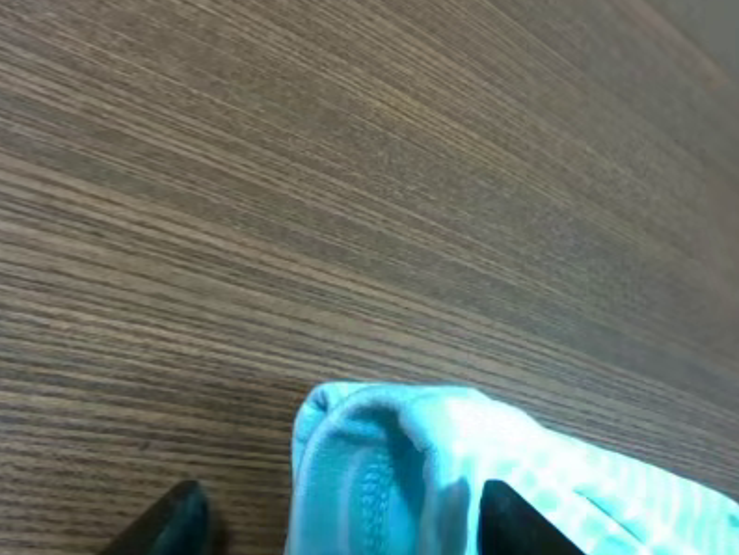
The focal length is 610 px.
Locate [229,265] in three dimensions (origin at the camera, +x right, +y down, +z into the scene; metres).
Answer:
(-0.031, -0.003, 0.133)

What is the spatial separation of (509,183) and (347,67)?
67mm

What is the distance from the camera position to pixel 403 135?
0.181 metres

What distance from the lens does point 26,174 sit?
11.3 cm

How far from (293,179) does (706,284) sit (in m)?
0.204

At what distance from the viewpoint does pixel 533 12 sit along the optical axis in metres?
0.256

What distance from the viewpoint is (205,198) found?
0.135m

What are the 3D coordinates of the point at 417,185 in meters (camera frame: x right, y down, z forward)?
(0.014, -0.027, 0.178)

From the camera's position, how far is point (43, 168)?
0.380ft

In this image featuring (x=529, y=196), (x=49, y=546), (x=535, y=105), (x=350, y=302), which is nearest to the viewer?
(x=49, y=546)

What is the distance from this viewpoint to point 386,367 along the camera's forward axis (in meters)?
0.148

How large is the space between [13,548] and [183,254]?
0.062m

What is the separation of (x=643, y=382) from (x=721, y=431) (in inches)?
1.95

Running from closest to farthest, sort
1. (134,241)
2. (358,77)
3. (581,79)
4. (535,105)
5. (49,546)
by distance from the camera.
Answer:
(49,546) < (134,241) < (358,77) < (535,105) < (581,79)

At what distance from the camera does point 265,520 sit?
11.7cm

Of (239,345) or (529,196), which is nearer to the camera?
(239,345)

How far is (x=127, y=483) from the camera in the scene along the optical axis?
10.5 cm

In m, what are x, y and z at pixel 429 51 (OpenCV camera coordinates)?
(0.020, -0.075, 0.203)

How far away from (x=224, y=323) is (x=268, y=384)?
0.053 ft

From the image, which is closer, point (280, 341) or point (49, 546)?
point (49, 546)

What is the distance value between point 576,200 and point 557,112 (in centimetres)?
3.9

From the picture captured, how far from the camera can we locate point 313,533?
0.100m

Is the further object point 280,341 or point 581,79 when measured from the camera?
point 581,79
